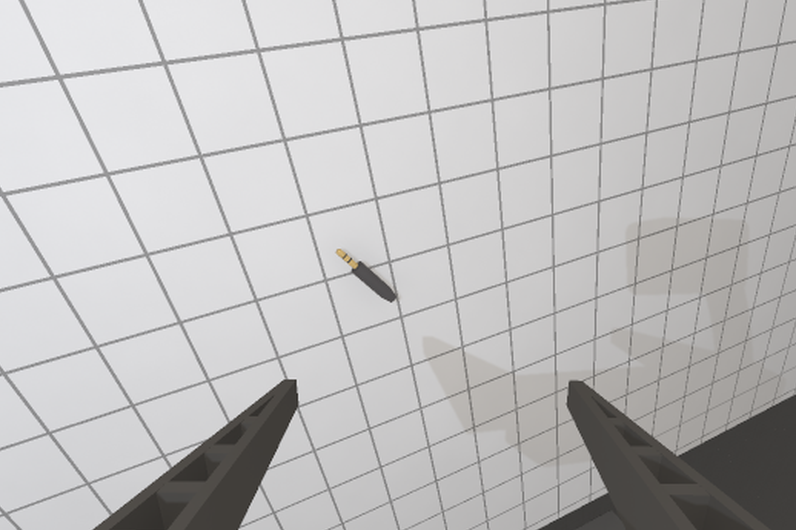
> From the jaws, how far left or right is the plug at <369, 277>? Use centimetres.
left: 3.4 cm
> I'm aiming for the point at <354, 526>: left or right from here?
left
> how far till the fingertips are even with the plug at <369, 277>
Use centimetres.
approximately 9.8 cm
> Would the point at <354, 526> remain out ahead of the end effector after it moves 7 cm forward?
yes
